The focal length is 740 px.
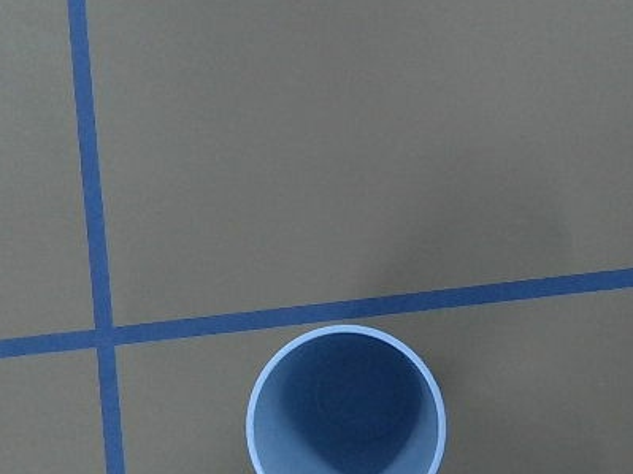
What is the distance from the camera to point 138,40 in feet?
1.389

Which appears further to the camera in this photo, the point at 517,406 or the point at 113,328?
the point at 113,328

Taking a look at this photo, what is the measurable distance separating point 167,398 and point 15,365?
87mm

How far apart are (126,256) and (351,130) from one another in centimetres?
14.2

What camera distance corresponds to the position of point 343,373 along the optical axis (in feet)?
1.295

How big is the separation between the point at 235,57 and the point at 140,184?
0.088 metres

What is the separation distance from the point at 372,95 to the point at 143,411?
0.213 metres

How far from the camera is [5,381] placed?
417 mm

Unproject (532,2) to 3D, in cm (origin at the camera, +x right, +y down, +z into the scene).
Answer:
(11.8, -12.8, 39.8)

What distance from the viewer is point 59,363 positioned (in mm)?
415

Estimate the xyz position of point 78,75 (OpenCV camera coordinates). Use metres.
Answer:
(-0.133, -0.091, 0.426)

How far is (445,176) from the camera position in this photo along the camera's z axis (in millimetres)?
397

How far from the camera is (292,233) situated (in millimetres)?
405

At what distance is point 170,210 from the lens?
0.414 metres

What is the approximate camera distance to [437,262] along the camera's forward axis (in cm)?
39.5

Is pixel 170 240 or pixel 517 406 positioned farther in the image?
pixel 170 240

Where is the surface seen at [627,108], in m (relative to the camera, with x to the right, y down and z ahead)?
(0.167, -0.069, 0.388)

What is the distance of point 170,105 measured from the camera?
41.8cm

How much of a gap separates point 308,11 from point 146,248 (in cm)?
15.8

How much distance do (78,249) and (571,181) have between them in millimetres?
272
